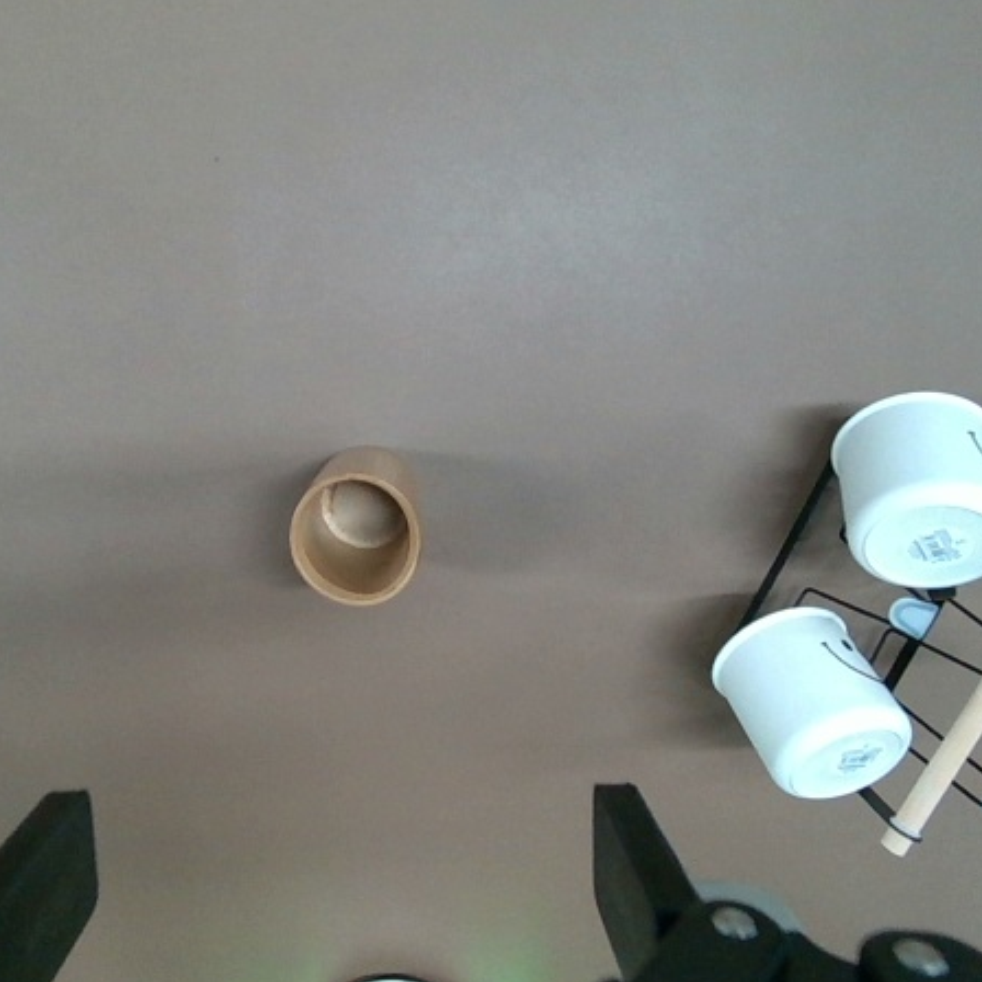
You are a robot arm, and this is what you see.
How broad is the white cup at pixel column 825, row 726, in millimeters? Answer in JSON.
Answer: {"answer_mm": 85}
